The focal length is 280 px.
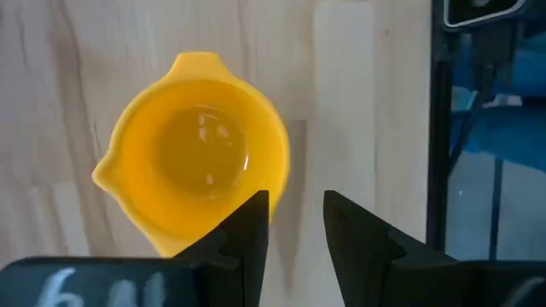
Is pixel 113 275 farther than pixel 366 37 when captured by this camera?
No

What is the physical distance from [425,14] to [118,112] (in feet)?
0.676

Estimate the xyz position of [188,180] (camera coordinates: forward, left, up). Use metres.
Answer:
(0.142, 0.044, -0.013)

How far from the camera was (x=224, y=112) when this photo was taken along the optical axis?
0.138 m

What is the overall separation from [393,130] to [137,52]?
0.548 ft

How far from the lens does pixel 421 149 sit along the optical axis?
8.19 inches

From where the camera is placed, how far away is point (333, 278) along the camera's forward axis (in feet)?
0.643

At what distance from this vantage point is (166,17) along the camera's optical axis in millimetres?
136

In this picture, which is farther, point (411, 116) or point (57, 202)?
point (411, 116)

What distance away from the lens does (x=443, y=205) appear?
22.4 cm

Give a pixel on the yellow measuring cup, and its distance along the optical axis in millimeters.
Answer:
[194,152], 142 millimeters

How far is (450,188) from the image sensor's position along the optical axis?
0.229 meters

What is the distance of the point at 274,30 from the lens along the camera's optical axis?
0.156 m

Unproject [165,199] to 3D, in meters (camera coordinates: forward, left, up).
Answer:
(0.129, 0.051, -0.020)

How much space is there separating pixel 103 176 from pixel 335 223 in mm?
85

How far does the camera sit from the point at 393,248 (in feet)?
0.206

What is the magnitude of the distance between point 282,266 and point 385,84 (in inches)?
5.50
